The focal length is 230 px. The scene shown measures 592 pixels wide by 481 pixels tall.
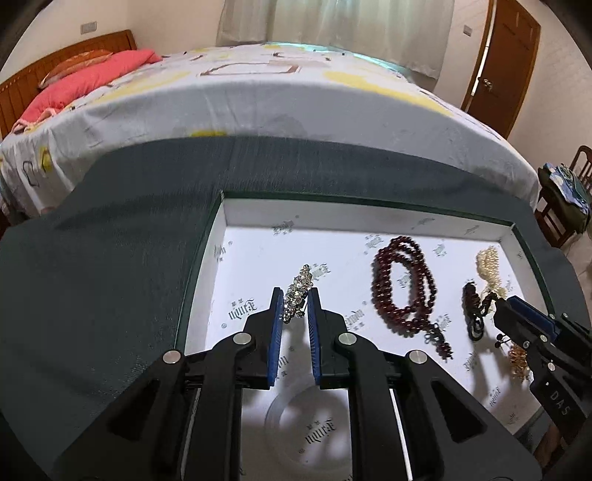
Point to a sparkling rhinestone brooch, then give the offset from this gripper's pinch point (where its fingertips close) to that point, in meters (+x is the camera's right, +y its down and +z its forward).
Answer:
(298, 286), offset (0.001, -0.007, 0.002)

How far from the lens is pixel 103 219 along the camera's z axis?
0.590 ft

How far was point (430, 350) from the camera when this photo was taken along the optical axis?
0.127 metres

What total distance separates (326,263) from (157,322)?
0.422 feet

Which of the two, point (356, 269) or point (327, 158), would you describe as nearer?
point (356, 269)

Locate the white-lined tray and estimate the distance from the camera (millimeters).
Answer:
[258, 212], 173 millimeters

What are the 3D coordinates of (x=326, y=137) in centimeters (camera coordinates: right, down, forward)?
(4.8, -16.0, 33.4)

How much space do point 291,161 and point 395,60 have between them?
1.636 m

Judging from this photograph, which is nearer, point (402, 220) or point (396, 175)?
point (402, 220)

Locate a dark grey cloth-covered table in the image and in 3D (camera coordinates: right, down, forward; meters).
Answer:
(110,241), at (-0.174, 0.002, 0.162)

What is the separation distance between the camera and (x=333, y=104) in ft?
1.009

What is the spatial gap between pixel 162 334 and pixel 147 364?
0.079 feet

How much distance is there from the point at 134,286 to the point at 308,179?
20.6 centimetres

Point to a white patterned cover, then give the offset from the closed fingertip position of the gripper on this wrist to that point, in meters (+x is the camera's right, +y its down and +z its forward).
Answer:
(258, 92), offset (-0.058, -0.263, 0.170)

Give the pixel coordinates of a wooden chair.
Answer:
(546, 223)

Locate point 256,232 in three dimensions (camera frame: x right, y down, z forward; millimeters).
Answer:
(-32, -5, 180)

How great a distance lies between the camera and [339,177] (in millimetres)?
262

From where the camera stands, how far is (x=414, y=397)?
47 millimetres

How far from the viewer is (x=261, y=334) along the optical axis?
3.16 inches

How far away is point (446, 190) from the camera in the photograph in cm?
28.1

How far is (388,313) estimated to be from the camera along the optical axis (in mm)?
140

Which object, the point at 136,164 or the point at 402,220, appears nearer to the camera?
the point at 402,220

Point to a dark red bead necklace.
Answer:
(403, 292)
